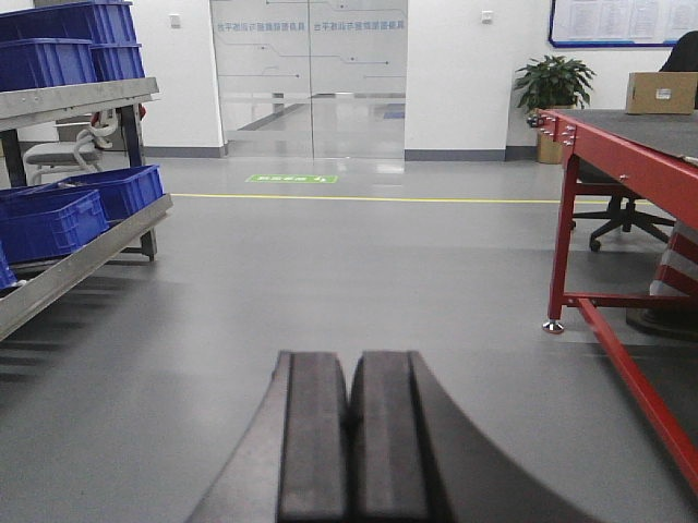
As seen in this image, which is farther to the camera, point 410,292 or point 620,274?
point 620,274

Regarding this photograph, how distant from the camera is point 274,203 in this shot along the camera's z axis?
12.195 ft

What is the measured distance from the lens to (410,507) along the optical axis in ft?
0.256

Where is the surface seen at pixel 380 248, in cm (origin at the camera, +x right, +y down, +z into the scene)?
(16.4, 3.0, 284.9)

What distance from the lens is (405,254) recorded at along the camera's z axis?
2.777 m

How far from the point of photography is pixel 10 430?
1534 mm

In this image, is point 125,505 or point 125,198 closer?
point 125,505

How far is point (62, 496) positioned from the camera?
1.313 metres

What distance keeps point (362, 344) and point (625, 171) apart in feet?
3.321

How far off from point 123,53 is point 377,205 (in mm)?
1909

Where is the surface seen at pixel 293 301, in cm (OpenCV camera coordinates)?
(-23.4, 24.6, 226.8)

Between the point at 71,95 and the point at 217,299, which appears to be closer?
the point at 71,95

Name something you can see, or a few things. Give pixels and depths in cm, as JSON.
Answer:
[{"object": "package", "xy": [662, 92], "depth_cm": 204.6}, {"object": "red table", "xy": [622, 135], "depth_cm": 156.2}]

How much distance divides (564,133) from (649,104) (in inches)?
16.84

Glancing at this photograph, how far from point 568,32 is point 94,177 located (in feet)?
13.785

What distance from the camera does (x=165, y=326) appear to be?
208.4 cm

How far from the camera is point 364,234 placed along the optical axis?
121.19 inches

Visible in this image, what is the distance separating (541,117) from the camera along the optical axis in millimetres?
2238
